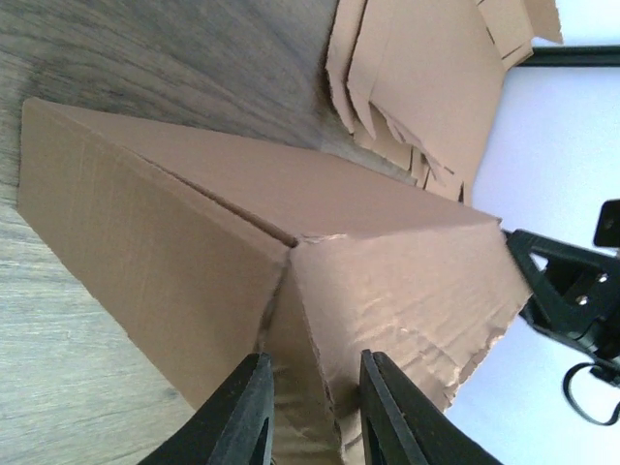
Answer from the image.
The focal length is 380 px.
[INFO] pixel <158, 404> distance from viewpoint: 31.2 cm
[INFO] depth reading for pixel <359, 195>: 19.4 cm
[INFO] spatial distance pixel <127, 386> to pixel <91, 282>: 15.3 cm
